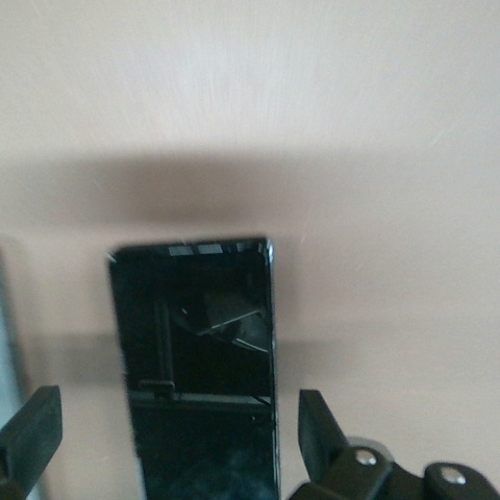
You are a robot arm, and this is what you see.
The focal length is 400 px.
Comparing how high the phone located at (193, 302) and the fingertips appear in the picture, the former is higher.
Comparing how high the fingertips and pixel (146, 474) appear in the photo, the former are higher.
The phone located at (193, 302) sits 0.039 meters from the gripper's fingertips.
